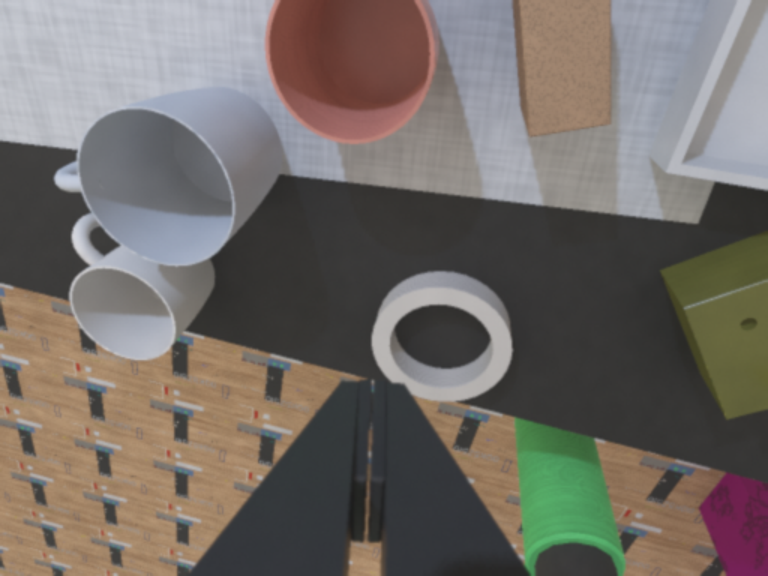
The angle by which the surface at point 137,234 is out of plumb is 1°.
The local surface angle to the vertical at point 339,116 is 2°.
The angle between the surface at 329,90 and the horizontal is 85°.
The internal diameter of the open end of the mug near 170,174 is 3.4 in.
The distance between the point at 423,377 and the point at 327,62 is 9.3 in.
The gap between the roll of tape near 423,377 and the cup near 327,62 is 4.7 in.
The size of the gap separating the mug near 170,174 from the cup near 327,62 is 1.6 in.
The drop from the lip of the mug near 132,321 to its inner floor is 2.6 in.
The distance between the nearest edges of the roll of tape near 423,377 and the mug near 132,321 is 5.1 in.
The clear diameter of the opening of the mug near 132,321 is 2.9 in.
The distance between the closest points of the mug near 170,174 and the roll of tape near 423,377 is 4.4 in.
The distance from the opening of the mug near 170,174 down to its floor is 3.5 in.
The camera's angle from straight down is 31°.
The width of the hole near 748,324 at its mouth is 0.4 in.
